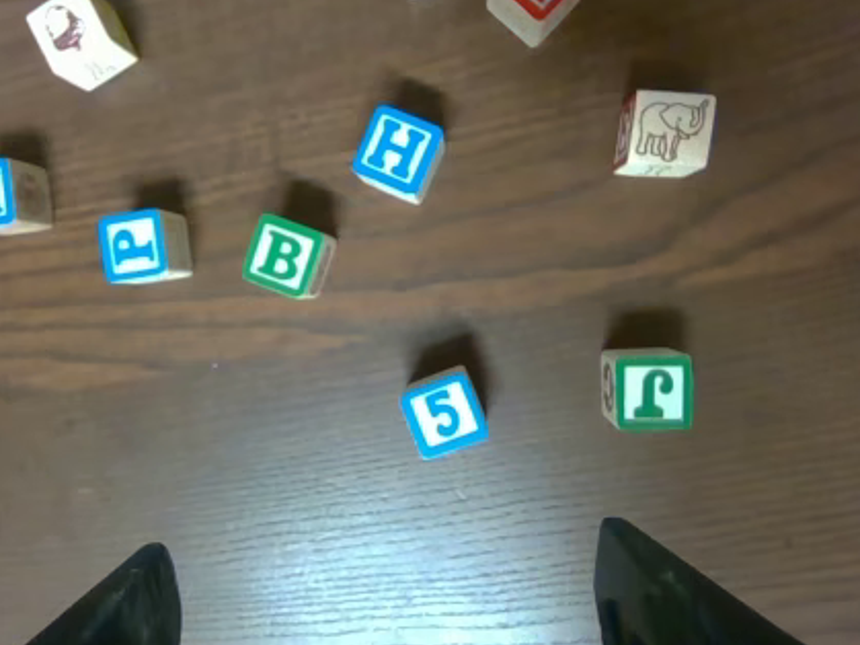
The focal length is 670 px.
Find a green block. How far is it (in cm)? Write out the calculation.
Position in the image: (645, 374)
Endpoints: (604, 390), (692, 390)
Apparent span = 692 − 604 = 88 px
True span ≈ 3.4 cm
Depth = focal length × true span ÷ apparent span = 670 × 3.4 ÷ 88 = 25.9 cm
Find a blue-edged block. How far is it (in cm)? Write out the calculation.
Position in the image: (440, 399)
Endpoints: (431, 379), (457, 450)
Apparent span = √((457 − 431)² + (450 − 379)²) = 76 px
True span ≈ 3.2 cm
Depth = focal length × true span ÷ apparent span = 670 × 3.2 ÷ 76 = 28.2 cm
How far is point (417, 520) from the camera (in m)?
0.320
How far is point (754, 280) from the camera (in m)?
0.291
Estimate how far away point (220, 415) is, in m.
0.330
